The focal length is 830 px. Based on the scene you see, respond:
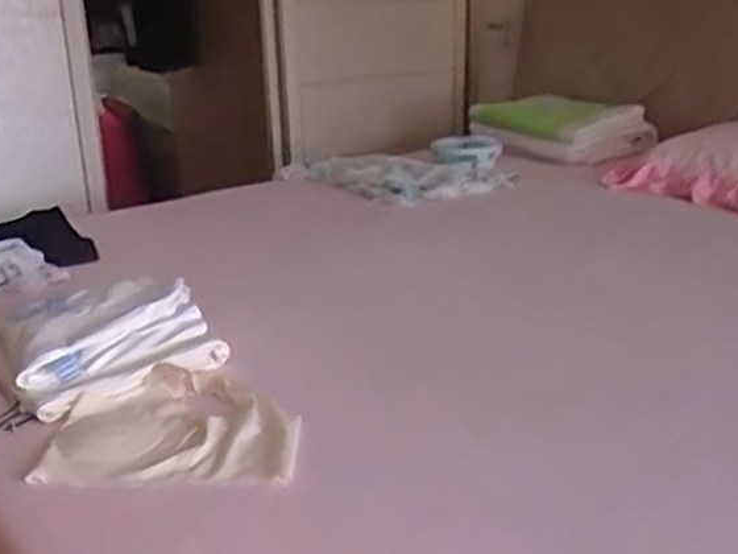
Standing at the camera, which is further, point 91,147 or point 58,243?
point 91,147

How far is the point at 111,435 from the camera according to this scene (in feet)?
2.911

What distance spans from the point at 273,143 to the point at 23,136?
29.76 inches

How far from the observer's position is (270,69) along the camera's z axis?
2472 mm

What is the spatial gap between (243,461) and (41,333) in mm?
334

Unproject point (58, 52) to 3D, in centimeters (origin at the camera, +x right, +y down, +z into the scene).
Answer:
(-76.8, -55.6, 203.6)

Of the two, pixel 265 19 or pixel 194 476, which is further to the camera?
pixel 265 19

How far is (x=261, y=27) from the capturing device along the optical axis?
2.395 metres

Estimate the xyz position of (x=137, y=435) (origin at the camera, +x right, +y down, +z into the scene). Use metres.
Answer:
(-0.250, 0.171, 0.891)

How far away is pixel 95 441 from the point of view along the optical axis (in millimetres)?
877

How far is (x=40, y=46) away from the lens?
79.09 inches

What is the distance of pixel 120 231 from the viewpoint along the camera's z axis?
229.6 cm

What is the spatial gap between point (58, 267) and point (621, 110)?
1507 millimetres

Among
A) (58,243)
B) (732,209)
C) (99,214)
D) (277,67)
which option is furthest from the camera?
(277,67)

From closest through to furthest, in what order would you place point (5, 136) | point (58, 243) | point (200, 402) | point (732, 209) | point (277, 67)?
point (200, 402) → point (58, 243) → point (732, 209) → point (5, 136) → point (277, 67)

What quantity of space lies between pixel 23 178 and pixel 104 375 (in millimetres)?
1207

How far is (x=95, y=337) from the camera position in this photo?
1.006 meters

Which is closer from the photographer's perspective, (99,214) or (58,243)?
(58,243)

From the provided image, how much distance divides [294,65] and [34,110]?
0.866 m

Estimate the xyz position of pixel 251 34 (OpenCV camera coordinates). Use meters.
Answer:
(-0.347, -0.711, 2.433)

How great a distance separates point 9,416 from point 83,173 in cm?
132.2

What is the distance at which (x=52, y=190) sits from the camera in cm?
206.5

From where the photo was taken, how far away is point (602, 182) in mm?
2027
